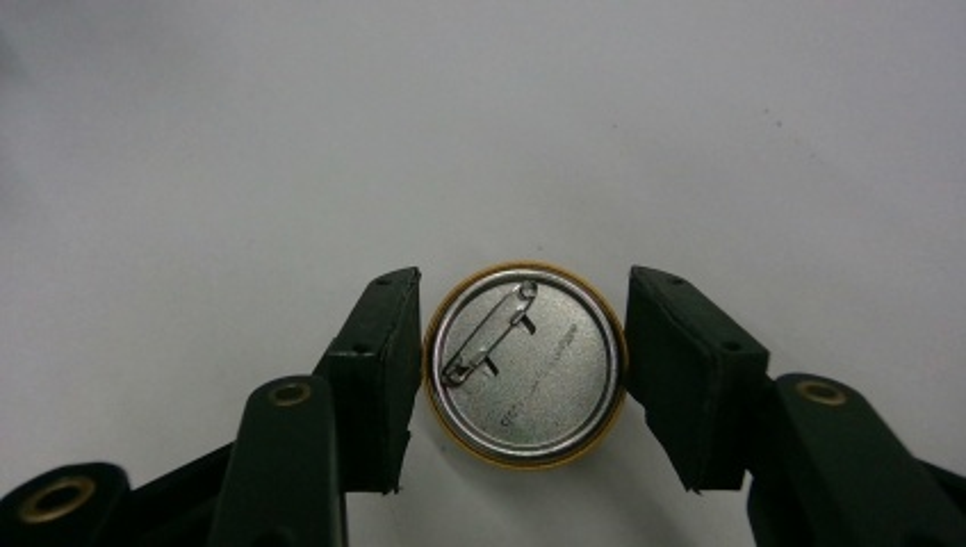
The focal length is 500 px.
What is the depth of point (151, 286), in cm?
14.0
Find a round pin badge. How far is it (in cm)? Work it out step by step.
Pixel: (525, 363)
Edges: (525, 263), (525, 468)
Size in the image = 468 − 263 = 205 px
Real size ≈ 3.7 cm
Distance = focal length × real size / size in the image = 500 × 3.7 / 205 = 9.0 cm
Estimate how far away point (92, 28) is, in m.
0.20
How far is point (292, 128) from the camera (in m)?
0.17
